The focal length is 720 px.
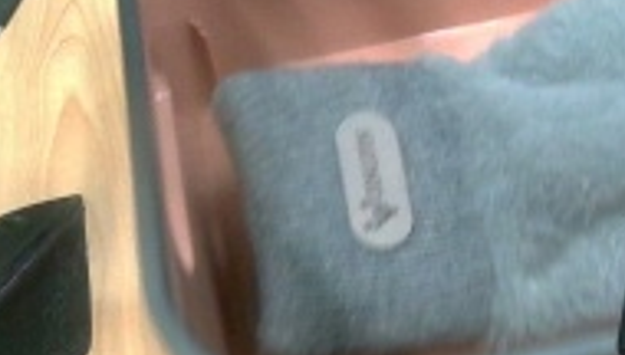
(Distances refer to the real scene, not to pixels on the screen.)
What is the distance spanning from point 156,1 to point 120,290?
0.102m

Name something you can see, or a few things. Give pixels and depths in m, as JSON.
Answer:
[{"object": "sock", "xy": [580, 146], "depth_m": 0.199}]

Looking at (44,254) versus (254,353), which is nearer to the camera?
(44,254)

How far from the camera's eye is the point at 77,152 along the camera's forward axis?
0.954 feet

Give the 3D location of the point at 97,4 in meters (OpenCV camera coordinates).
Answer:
(-0.105, -0.084, 0.347)

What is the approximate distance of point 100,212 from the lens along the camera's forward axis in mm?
271

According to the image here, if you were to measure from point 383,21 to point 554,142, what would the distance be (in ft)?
0.410

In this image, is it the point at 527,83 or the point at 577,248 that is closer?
the point at 577,248

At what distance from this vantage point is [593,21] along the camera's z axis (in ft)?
0.713

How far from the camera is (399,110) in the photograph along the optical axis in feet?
0.666

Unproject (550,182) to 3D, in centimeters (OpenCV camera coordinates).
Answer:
(6.4, 0.1, 19.6)

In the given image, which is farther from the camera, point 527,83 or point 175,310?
point 527,83

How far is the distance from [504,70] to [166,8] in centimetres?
11.8

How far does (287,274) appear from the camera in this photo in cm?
18.0

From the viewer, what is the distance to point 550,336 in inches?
7.54

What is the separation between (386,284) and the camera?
0.596 feet

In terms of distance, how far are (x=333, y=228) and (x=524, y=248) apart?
0.052 metres

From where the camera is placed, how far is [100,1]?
349mm
